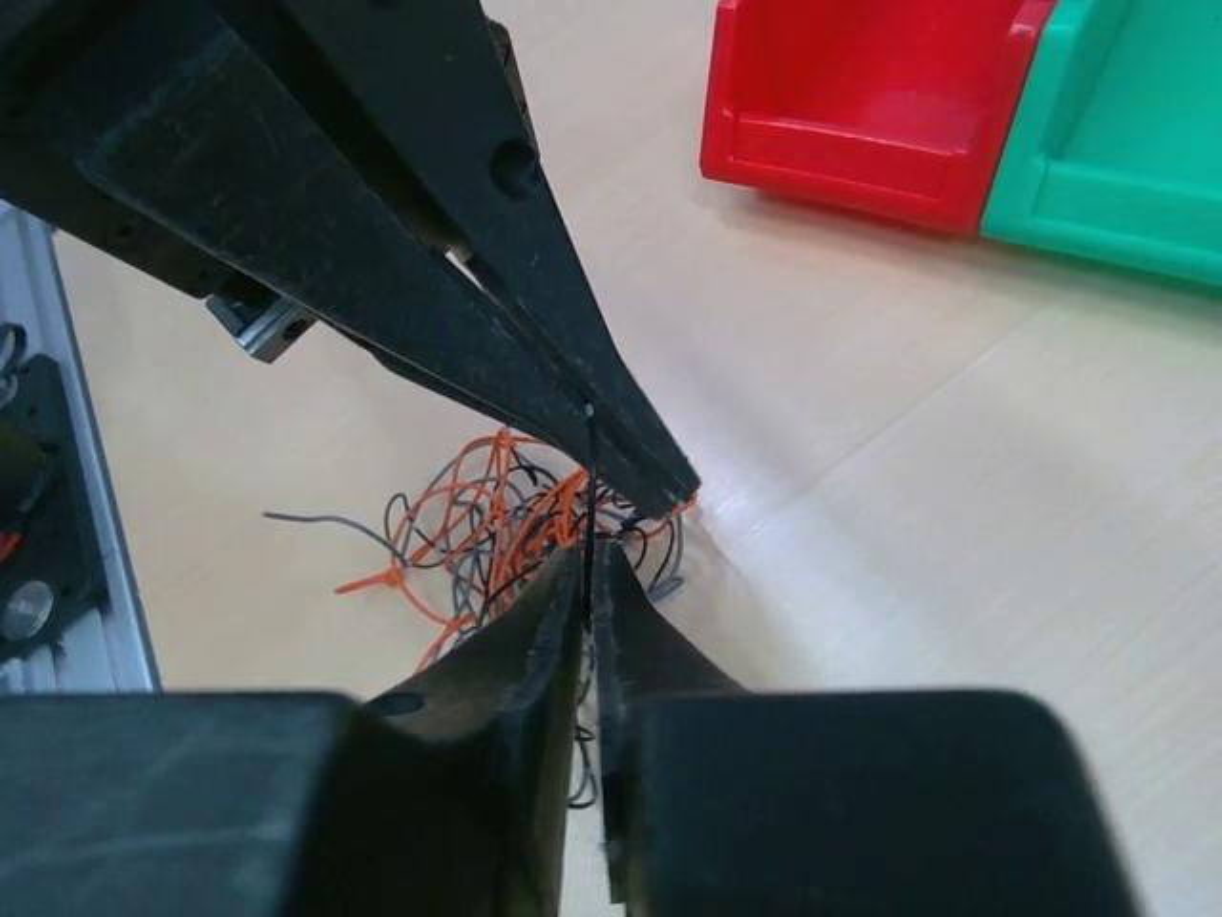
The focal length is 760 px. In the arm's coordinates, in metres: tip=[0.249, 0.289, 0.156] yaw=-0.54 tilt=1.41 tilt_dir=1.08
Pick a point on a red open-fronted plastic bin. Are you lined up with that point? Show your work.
Red open-fronted plastic bin: pixel (871, 106)
Where the gripper would land, going straight down: (713, 706)
Error right in the picture ~ 0.097 m
Error up in the picture ~ 0.260 m
Picture right, in the arm's axes = (cos(yaw), sin(yaw)) = (cos(-0.54), sin(-0.54)) = (0.858, -0.514)
Picture up, in the arm's axes = (-sin(yaw), cos(yaw)) = (0.514, 0.858)
Move = error right * picture right + error up * picture up = 0.097 * (0.858, -0.514) + 0.260 * (0.514, 0.858) = (0.217, 0.173) m
Goal = tip + move = (0.249, 0.289) + (0.217, 0.173) = (0.466, 0.462) m
Distance to move = sqrt(0.217**2 + 0.173**2) = 0.278 m
Lined up (within 0.02 m)? 0.278 >= 0.02, so no
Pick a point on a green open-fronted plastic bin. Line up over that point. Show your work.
Green open-fronted plastic bin: pixel (1110, 172)
Where the gripper would land, going straight down: (713, 706)
Error right in the picture ~ 0.154 m
Error up in the picture ~ 0.147 m
Picture right, in the arm's axes = (cos(yaw), sin(yaw)) = (cos(-0.54), sin(-0.54)) = (0.858, -0.514)
Picture up, in the arm's axes = (-sin(yaw), cos(yaw)) = (0.514, 0.858)
Move = error right * picture right + error up * picture up = 0.154 * (0.858, -0.514) + 0.147 * (0.514, 0.858) = (0.208, 0.047) m
Goal = tip + move = (0.249, 0.289) + (0.208, 0.047) = (0.457, 0.336) m
Distance to move = sqrt(0.208**2 + 0.047**2) = 0.213 m
Lined up before the move (within 0.02 m)? 0.213 >= 0.02, so no
